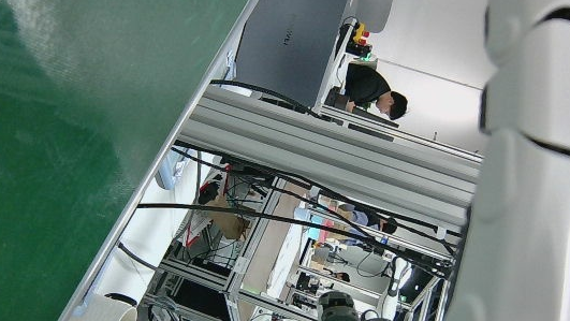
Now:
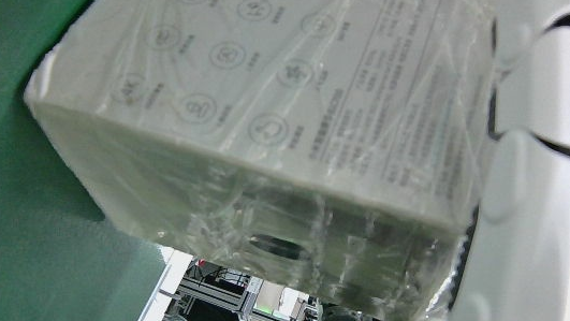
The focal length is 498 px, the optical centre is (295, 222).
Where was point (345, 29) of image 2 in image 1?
out of view
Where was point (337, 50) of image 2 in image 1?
out of view
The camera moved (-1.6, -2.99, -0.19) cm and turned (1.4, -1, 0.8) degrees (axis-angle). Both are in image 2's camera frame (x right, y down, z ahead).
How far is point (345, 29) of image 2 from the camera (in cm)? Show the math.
In image 1: out of view, so can't triangulate
Depth by eye ≈ 13.0 cm
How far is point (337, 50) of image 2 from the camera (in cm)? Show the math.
In image 1: out of view, so can't triangulate
Depth by eye ≈ 12.2 cm
